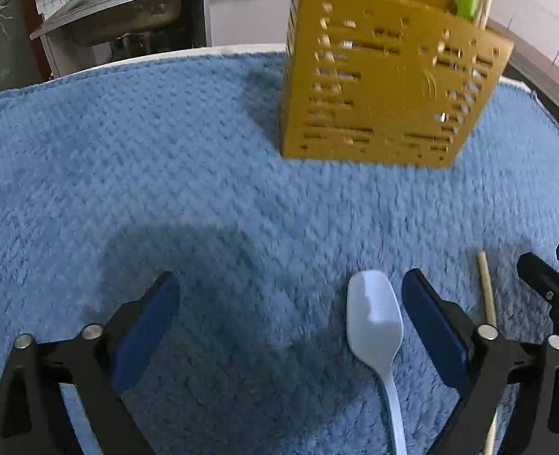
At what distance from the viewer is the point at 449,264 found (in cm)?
16.7

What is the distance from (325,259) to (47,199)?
219 millimetres

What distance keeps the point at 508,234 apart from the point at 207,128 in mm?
273

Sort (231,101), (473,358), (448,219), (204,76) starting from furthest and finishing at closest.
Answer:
(204,76) → (231,101) → (448,219) → (473,358)

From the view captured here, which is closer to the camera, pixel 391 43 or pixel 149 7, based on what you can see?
pixel 391 43

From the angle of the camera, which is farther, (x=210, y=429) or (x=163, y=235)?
(x=163, y=235)

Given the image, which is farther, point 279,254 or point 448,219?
point 448,219

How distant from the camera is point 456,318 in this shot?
0.077 meters

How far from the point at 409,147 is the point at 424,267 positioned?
9.4 cm

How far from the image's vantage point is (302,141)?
19.2 cm

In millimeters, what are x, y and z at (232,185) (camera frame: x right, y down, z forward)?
(-32, -28, 189)

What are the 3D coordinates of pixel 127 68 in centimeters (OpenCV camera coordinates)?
(-19.1, -18.8, 27.0)

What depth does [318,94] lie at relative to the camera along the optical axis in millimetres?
159

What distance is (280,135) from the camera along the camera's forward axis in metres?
0.212

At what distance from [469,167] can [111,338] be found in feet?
0.945

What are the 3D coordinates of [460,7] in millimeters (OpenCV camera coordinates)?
(146, -172, 138)

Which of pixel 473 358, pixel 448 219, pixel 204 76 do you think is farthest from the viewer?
pixel 204 76

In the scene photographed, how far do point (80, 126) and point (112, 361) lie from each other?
0.253m

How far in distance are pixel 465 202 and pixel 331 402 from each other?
0.183 m

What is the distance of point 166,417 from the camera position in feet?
0.370

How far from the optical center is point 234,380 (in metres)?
0.128

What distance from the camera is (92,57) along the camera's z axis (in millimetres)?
965

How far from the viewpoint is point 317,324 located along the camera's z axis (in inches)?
5.70
